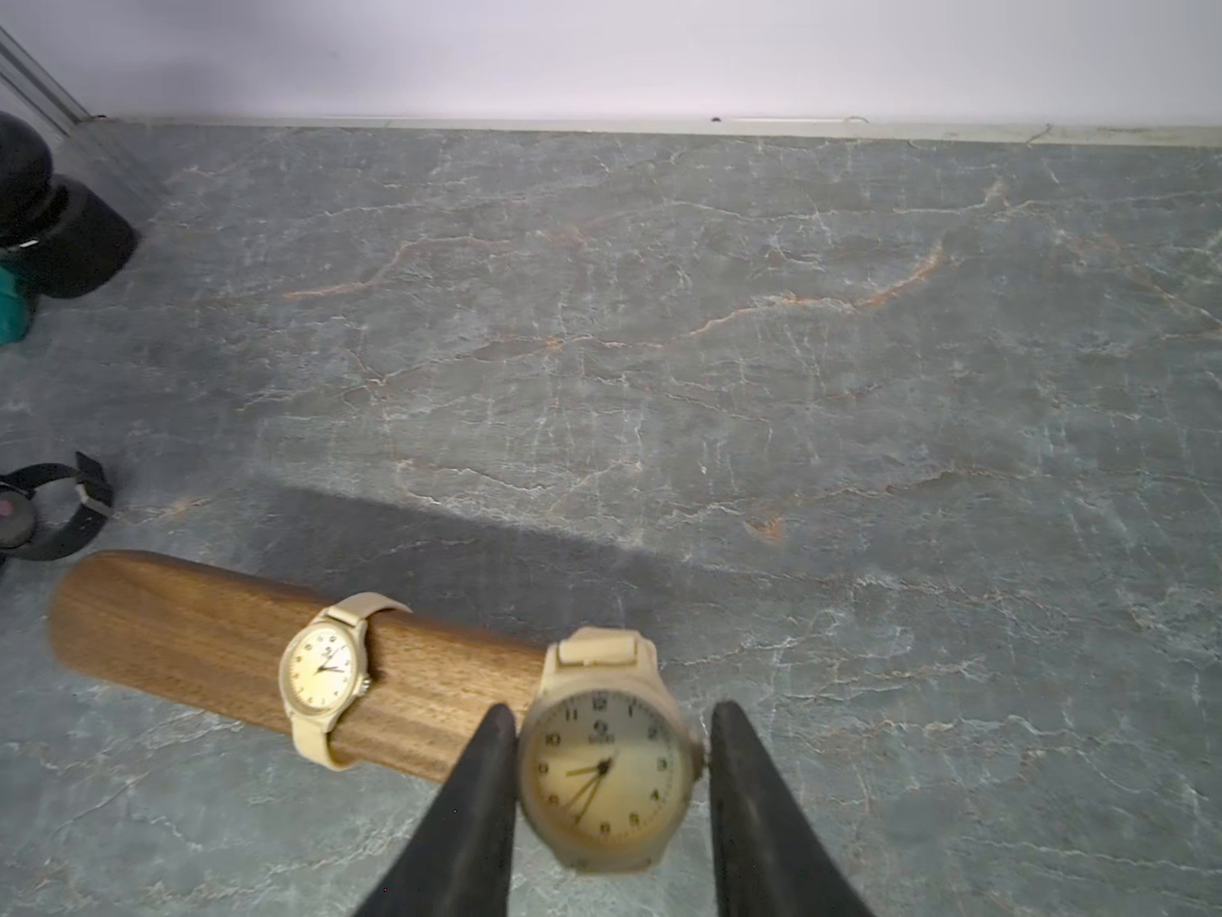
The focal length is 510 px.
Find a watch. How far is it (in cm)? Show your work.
Position in the image: (609, 759)
Opposite edges: (518, 749), (702, 749)
Span in pixels = 702 − 518 = 184 px
Real span ≈ 2.9 cm
Depth = focal length × real span ÷ span in pixels = 510 × 2.9 ÷ 184 = 8.0 cm
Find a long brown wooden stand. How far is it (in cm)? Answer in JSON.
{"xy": [176, 628], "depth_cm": 21.4}
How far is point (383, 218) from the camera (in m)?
0.43
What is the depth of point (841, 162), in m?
0.38
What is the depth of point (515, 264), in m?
0.39
